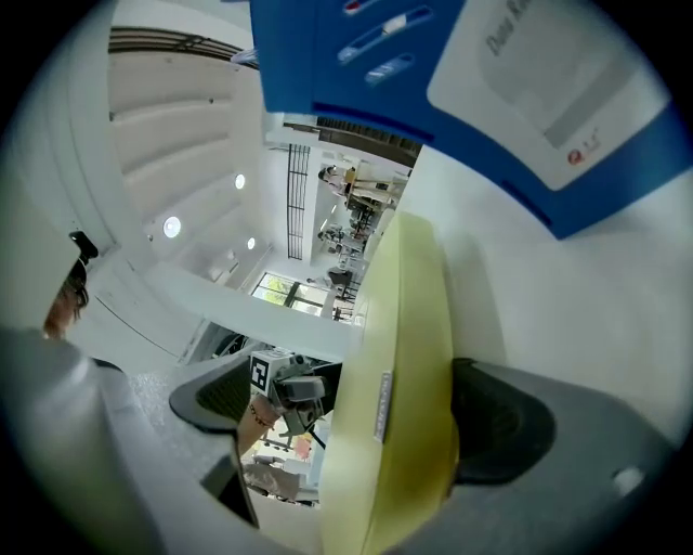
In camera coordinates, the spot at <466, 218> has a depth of 0.13 m.
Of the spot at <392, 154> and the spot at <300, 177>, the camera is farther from the spot at <300, 177>.
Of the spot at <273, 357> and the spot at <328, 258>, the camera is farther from the spot at <328, 258>.
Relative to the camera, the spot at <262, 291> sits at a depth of 7.52 m.
